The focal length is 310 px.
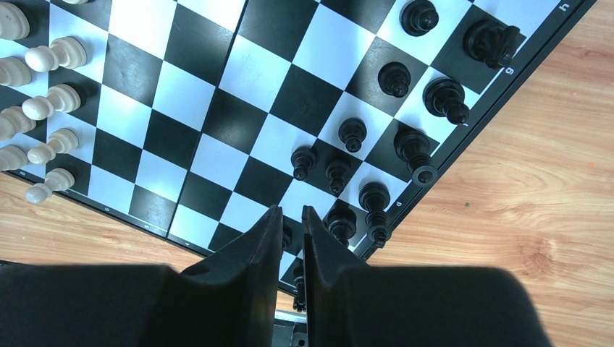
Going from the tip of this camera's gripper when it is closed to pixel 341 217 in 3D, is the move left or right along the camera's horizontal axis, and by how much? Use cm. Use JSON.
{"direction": "right", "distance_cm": 3.1}

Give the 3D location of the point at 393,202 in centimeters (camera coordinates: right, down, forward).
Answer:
(5.8, 2.0, 20.1)

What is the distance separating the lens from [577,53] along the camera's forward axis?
0.161 metres

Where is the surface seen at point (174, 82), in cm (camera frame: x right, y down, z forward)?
(-7.4, -5.1, 17.7)

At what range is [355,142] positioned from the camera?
160mm

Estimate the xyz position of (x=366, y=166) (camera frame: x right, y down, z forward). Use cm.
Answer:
(3.8, -0.3, 19.0)

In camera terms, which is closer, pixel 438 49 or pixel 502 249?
pixel 438 49

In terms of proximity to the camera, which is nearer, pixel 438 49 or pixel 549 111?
pixel 438 49

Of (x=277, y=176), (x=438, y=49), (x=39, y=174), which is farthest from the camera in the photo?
(x=39, y=174)

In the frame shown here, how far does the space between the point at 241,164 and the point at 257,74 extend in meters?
0.059

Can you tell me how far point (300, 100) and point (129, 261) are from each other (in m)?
0.233

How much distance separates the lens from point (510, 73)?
0.155 m

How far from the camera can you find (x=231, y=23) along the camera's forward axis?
158mm

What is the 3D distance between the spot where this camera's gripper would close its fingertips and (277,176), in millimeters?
56

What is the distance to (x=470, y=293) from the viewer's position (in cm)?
3.1

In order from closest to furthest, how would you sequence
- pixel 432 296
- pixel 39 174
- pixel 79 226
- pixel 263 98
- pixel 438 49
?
1. pixel 432 296
2. pixel 438 49
3. pixel 263 98
4. pixel 39 174
5. pixel 79 226

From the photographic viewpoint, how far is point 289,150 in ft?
0.625

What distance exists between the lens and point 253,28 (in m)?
0.158

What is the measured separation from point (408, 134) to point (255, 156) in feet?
0.301

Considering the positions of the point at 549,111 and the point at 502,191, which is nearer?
the point at 549,111

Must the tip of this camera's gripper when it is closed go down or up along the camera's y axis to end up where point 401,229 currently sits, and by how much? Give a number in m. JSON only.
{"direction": "down", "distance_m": 0.024}

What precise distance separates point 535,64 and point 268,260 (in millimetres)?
159

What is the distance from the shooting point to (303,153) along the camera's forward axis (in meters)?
0.187

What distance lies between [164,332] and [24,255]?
37.6 cm

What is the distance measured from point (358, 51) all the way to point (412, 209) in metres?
0.106

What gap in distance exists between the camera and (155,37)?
0.166 meters

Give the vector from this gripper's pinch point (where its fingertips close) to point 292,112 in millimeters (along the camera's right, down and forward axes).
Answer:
(0, -53, 29)
